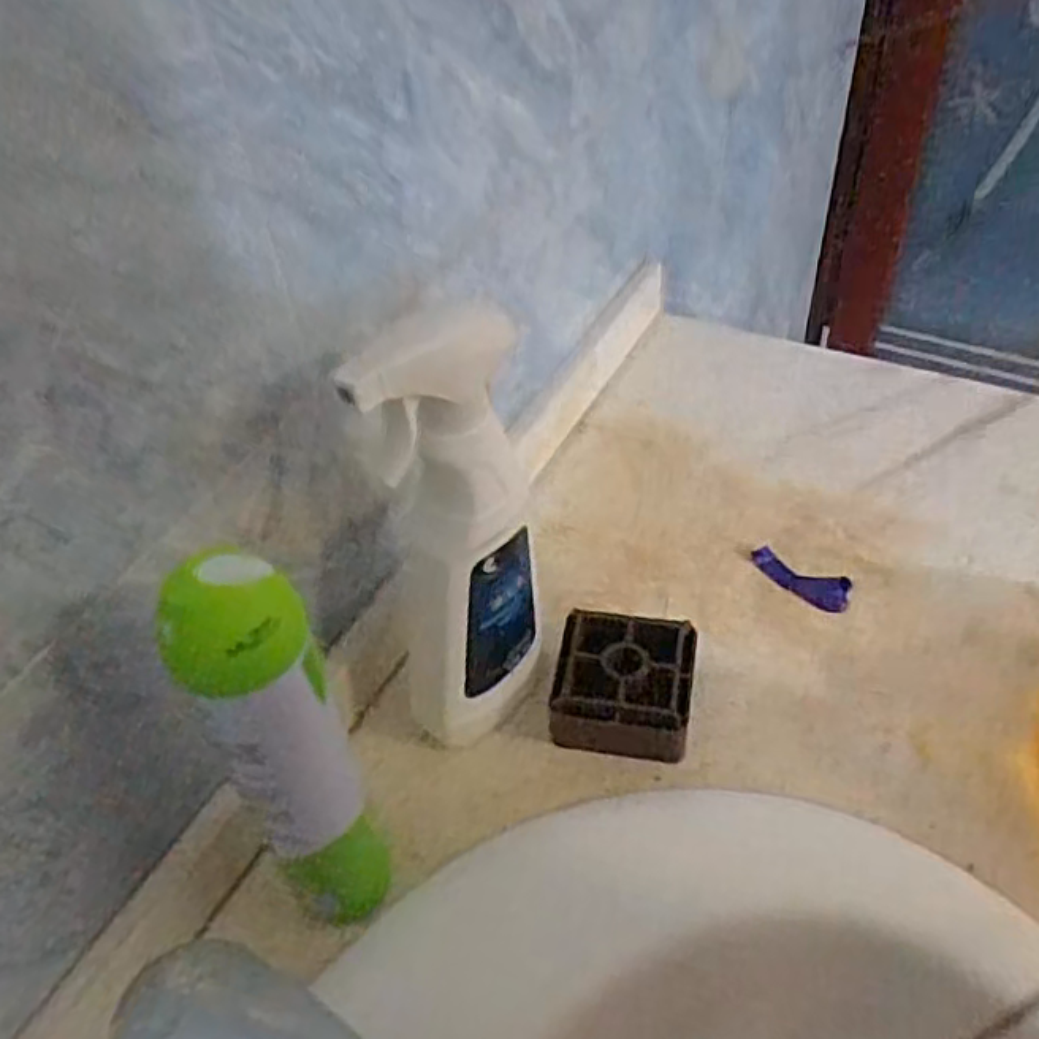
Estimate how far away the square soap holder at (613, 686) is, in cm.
55.6
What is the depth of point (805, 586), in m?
0.626
